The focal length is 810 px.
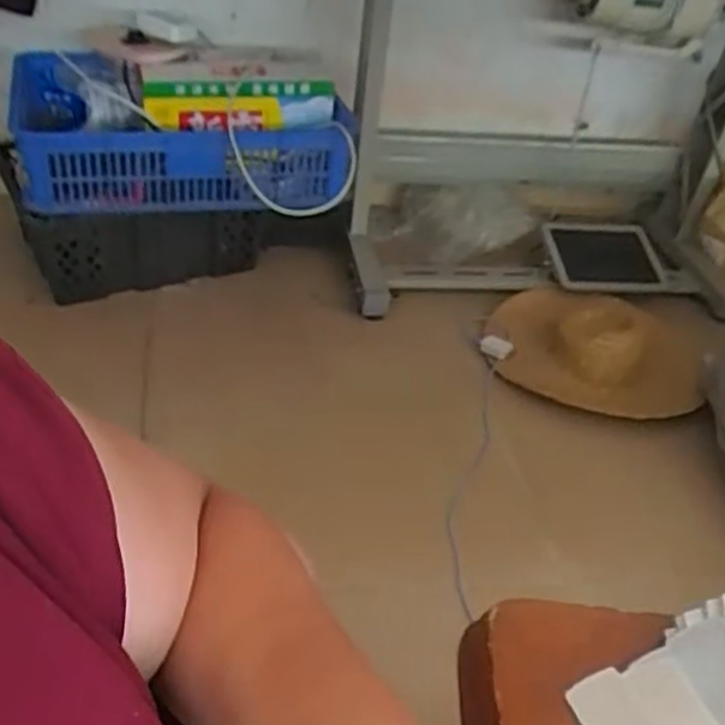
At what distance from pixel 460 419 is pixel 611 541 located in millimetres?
335

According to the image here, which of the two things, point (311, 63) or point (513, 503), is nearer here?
point (513, 503)

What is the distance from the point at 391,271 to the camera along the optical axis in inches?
67.54

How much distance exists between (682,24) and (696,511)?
38.70 inches

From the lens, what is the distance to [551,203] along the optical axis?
6.339 ft

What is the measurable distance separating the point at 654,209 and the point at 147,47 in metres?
1.211

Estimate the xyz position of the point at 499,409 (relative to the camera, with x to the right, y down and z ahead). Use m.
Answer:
(0.241, 0.084, 1.438)

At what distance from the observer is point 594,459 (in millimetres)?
1349

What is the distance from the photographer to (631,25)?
65.42 inches

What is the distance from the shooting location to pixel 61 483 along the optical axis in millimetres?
279

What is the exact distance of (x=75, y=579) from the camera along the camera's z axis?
271 millimetres

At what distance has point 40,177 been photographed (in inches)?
50.50

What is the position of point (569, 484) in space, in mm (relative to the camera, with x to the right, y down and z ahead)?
(333, 197, 1318)

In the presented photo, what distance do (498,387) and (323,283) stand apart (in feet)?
1.326

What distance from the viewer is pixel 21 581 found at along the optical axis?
248mm

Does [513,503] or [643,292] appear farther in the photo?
[643,292]

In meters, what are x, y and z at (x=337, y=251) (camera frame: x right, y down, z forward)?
(-0.049, -0.220, 1.620)

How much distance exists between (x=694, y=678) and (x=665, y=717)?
0.035 meters

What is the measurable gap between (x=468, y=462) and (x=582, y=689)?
0.841m

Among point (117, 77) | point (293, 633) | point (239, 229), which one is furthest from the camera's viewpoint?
point (239, 229)

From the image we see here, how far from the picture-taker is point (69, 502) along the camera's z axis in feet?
0.916

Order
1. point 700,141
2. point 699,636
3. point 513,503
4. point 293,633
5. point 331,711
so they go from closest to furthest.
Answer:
point 331,711, point 293,633, point 699,636, point 513,503, point 700,141
